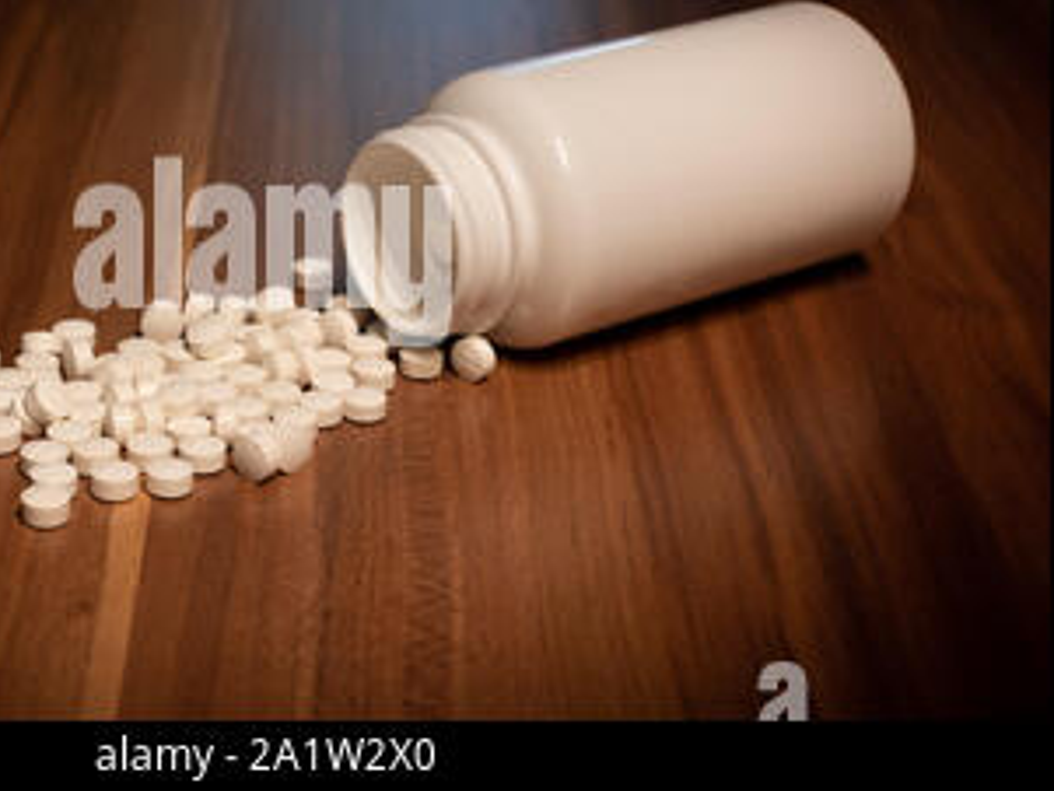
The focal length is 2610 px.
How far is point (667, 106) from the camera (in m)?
0.447
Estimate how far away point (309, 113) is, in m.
0.551
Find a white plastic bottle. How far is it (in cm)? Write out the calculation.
Position in the image: (646, 173)
Edges: (344, 243), (905, 110)
Span in the image = √((905 - 344)² + (243 - 110)²) = 577 px
Physical span ≈ 9.9 cm
Depth = focal length · physical span / span in the image = 2610 · 9.9 / 577 = 44.8 cm
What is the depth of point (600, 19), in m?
0.599
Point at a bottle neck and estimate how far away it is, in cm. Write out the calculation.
Position in the image: (463, 222)
Edges: (407, 124), (456, 330)
Span in the image = √((456 - 407)² + (330 - 124)²) = 212 px
Physical span ≈ 3.6 cm
Depth = focal length · physical span / span in the image = 2610 · 3.6 / 212 = 44.3 cm
